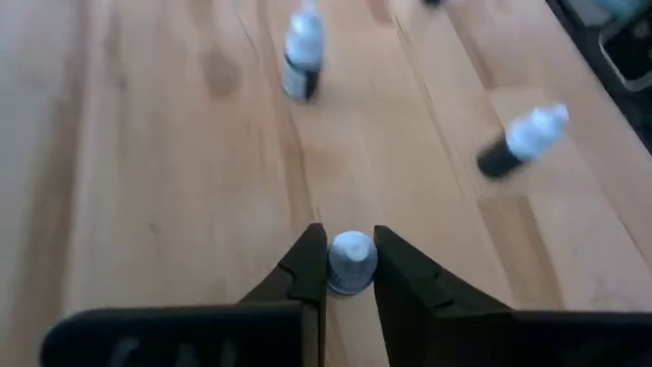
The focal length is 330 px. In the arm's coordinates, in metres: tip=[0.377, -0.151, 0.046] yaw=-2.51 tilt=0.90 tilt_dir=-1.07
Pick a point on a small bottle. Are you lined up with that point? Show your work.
Small bottle: pixel (350, 262)
Going straight down, the gripper lands at: (337, 276)
Error right in the image ≈ -0.007 m (as if seen from straight overhead; perspective puts the point's pixel right of the landing spot)
Error up in the image ≈ -0.012 m (as if seen from straight overhead; perspective puts the point's pixel above the landing spot)
Image right, in the arm's axes = (cos(yaw), sin(yaw)) = (cos(-2.51), sin(-2.51)) = (-0.807, -0.590)
Image up, in the arm's axes = (-sin(yaw), cos(yaw)) = (0.590, -0.807)
Move = error right * image right + error up * image up = -0.007 * (-0.807, -0.590) + (-0.012) * (0.590, -0.807) = (-0.001, 0.014) m
New position = tip + move = (0.377, -0.151) + (-0.001, 0.014) = (0.376, -0.137) m
Distance to move = sqrt((-0.001)^2 + 0.014^2) = 0.014 m
Lined up (within 0.02 m)? 0.014 < 0.02, so yes
